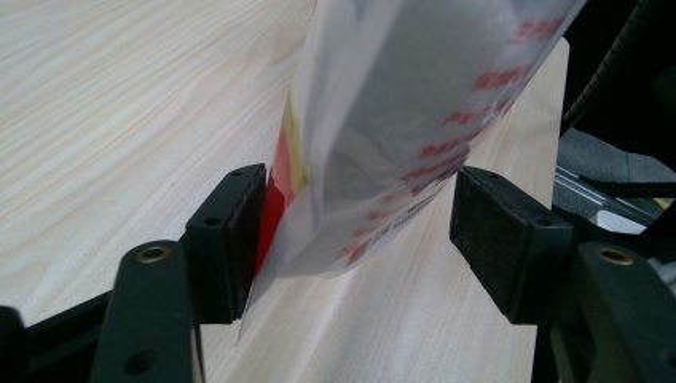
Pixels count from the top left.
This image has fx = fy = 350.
<question>In this picture, how far from the camera is the bag at (399, 120)?
A: 6.5 cm B: 14.0 cm C: 3.0 cm D: 30.1 cm</question>
<answer>A</answer>
<question>How far does the camera sit from the spot at pixel (91, 275)?
A: 16.2 cm B: 8.1 cm</question>
<answer>A</answer>
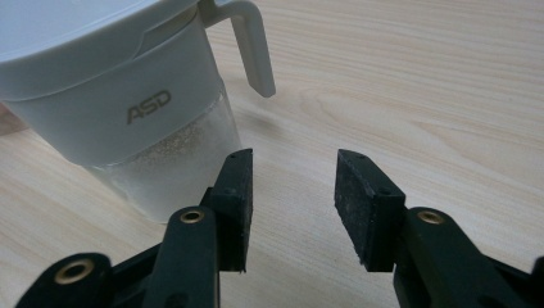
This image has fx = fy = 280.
<question>In this picture, how far from the camera is the small handle at (250, 44)?
A: 27.6 cm B: 15.2 cm</question>
<answer>B</answer>
<question>How far does the camera sit from the spot at pixel (472, 127)?
A: 18.5 cm B: 32.7 cm</question>
<answer>A</answer>
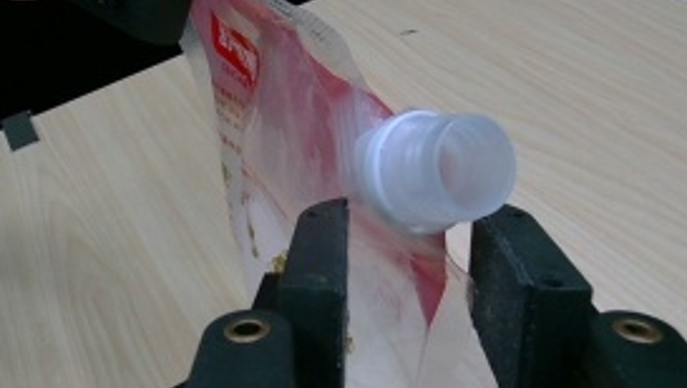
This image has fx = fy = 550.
<question>In this picture, how far from the camera is the white screw spout at (439, 172)?
A: 8.5 cm B: 39.5 cm C: 18.3 cm D: 84.9 cm</question>
<answer>A</answer>
<question>How far does the camera sit from the spot at pixel (620, 79)?
A: 77.4 cm B: 40.2 cm</question>
<answer>B</answer>
